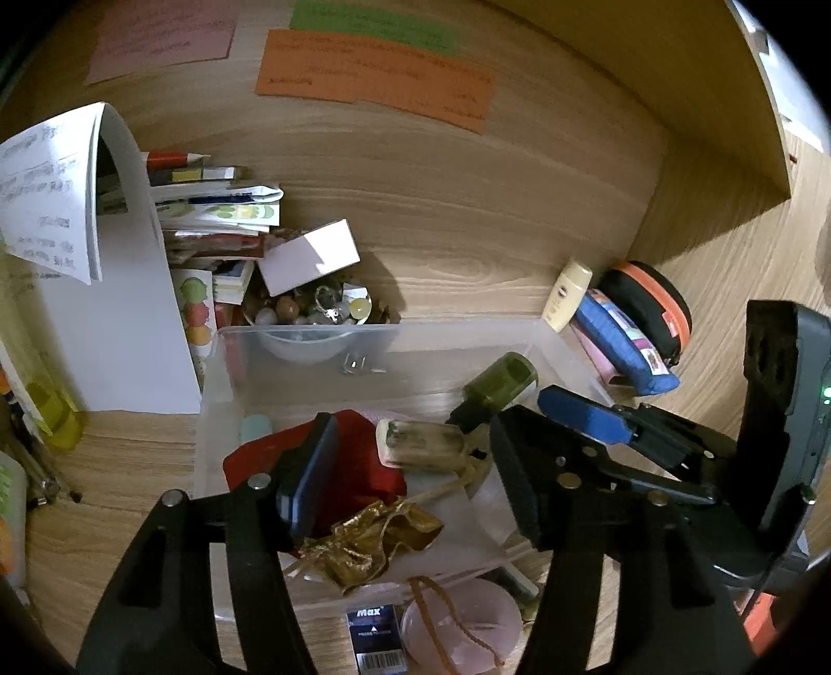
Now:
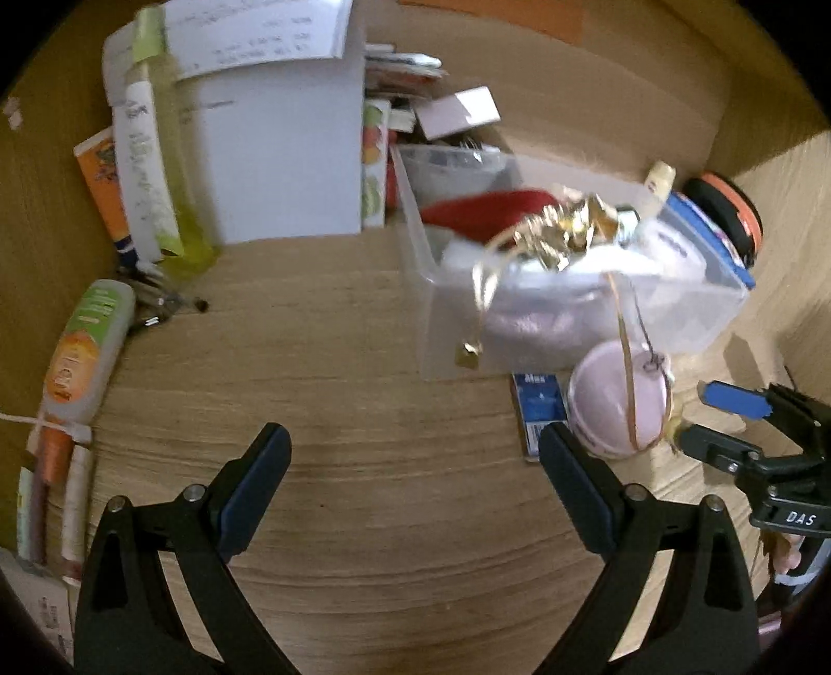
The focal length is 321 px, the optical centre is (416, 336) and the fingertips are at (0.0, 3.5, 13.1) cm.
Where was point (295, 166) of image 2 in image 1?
[127, 350]
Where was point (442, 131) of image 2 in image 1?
[288, 285]
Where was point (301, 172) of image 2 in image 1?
[134, 355]
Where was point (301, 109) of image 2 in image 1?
[117, 294]
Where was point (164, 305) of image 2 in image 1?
[47, 488]
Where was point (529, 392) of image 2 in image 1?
[360, 627]
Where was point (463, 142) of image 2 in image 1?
[319, 290]
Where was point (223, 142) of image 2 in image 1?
[60, 316]
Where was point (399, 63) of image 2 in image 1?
[218, 221]
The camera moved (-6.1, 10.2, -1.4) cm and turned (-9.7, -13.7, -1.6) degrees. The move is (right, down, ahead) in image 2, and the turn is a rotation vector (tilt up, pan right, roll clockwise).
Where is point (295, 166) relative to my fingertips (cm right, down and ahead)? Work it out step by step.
Same point in image 1: (127, 350)
Lens distortion: too large to triangulate
Estimated depth ≈ 20.1 cm
Right of the camera ≈ -8.9 cm
Down from the camera ≈ -12.5 cm
From the fingertips = (right, down, depth) - fingertips = (-8.9, -12.5, 20.1) - (0.0, 3.5, 13.1) = (-8.9, -16.0, 7.0) cm
Is that point where the fingertips would close? no
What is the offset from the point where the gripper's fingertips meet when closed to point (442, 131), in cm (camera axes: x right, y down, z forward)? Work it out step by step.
Same point in image 1: (288, 285)
Lens distortion: too large to triangulate
Estimated depth ≈ 23.8 cm
Right of the camera ≈ 2.3 cm
Down from the camera ≈ -18.0 cm
From the fingertips = (right, down, depth) - fingertips = (2.3, -18.0, 23.8) - (0.0, 3.5, 13.1) = (2.3, -21.5, 10.7) cm
Is that point where the fingertips would close? no
